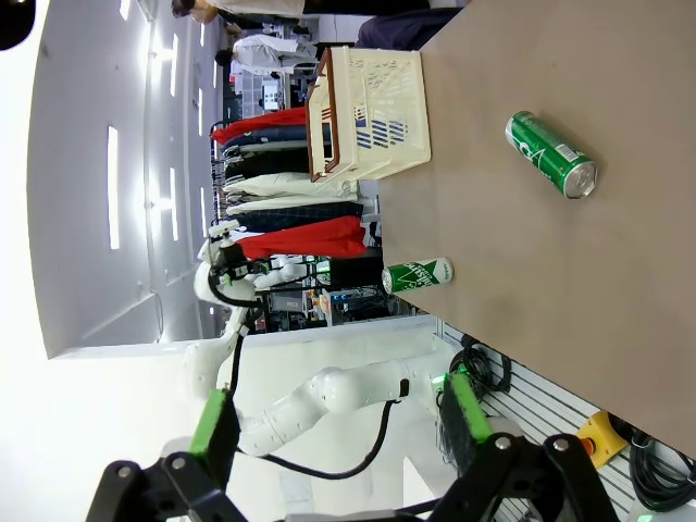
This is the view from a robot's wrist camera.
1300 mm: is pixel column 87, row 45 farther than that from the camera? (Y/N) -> Y
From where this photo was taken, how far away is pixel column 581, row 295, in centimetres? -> Pixel column 581, row 295 sits about 41.8 cm away.
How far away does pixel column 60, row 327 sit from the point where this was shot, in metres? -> Pixel column 60, row 327 sits about 1.996 m away.
